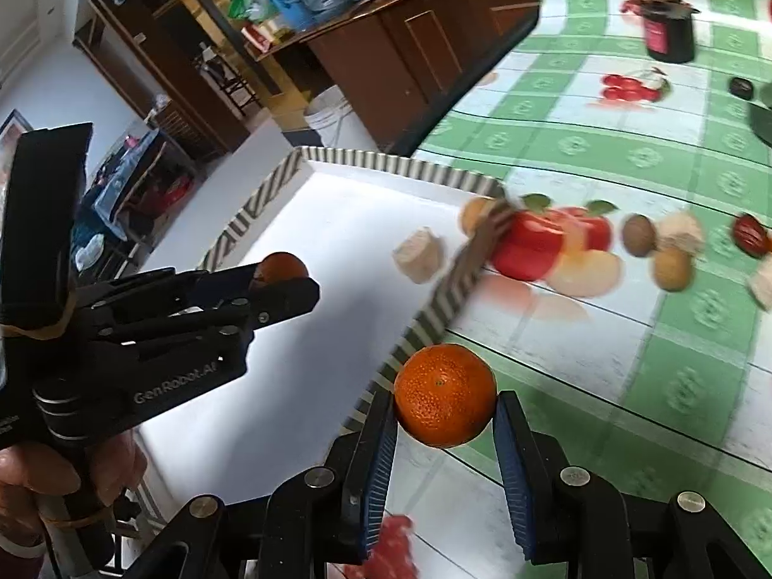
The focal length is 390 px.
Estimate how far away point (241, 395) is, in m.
0.260
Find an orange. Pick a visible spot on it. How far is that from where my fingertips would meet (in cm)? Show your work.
Where the fingertips would meet: pixel (441, 411), depth ≈ 12.9 cm
Orange: pixel (443, 390), depth ≈ 11.0 cm
Ahead = object depth − fingertip depth = 11.0 − 12.9 = -1.9 cm
Right of the fingertips ≈ 0.0 cm
Down from the fingertips ≈ -1.2 cm
Straight-line distance = √(ahead² + right² + down²) = √((-1.9)² + 0.0² + (-1.2)²) = 2.2 cm
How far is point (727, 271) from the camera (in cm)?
17.6
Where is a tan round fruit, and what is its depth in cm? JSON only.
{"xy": [671, 264], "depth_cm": 17.3}
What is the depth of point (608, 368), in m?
0.183
